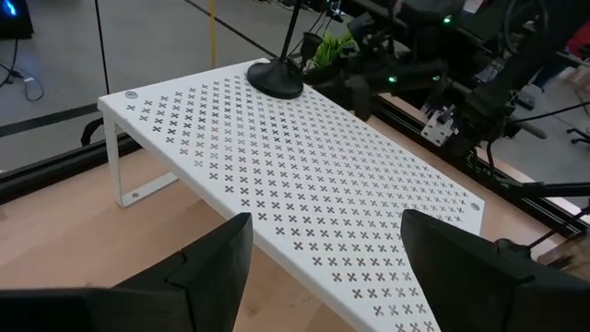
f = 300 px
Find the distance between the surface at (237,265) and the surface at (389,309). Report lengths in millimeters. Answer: Estimated: 141 mm.
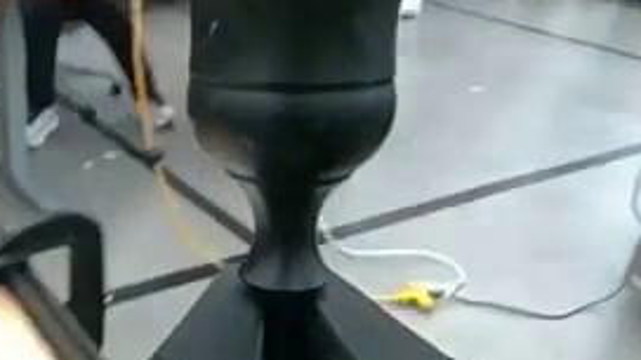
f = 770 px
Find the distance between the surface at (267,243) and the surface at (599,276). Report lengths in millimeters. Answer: Estimated: 2445 mm.
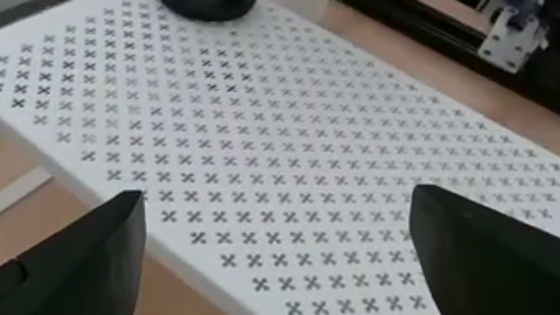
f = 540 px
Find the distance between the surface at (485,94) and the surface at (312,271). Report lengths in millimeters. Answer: Estimated: 498 mm.
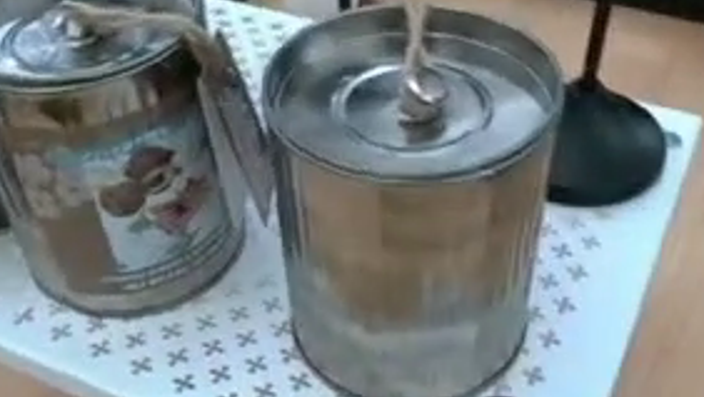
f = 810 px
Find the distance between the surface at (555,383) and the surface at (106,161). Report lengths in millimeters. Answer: Estimated: 146 mm.
